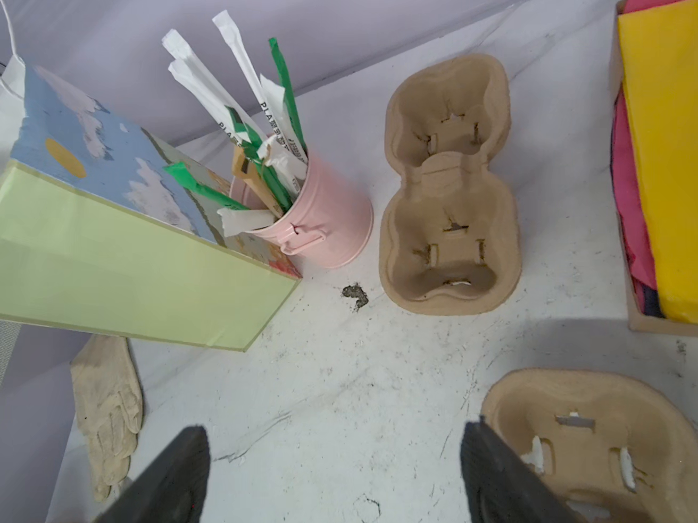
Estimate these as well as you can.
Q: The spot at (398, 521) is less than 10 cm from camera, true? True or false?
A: false
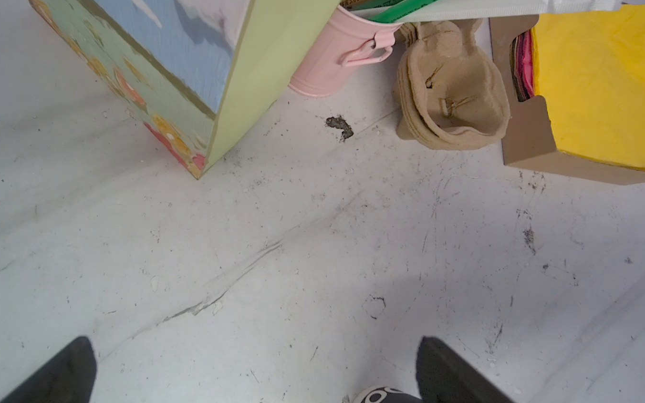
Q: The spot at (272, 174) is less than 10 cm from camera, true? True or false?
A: false
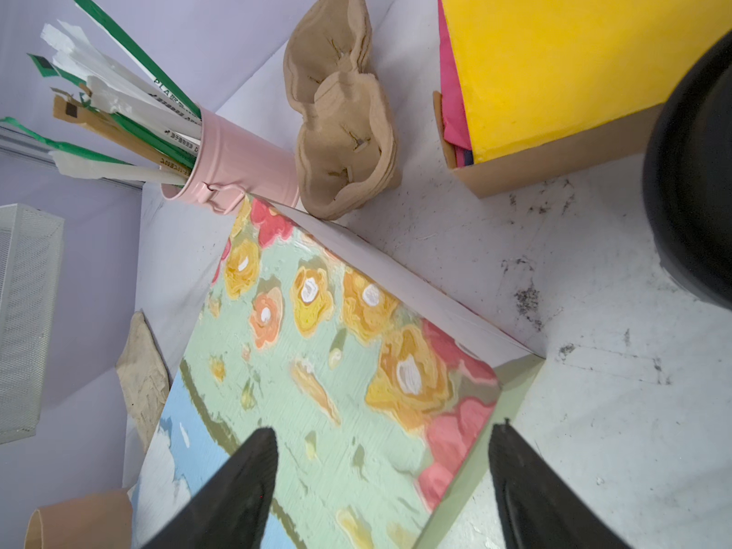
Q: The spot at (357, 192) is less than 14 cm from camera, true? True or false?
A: false
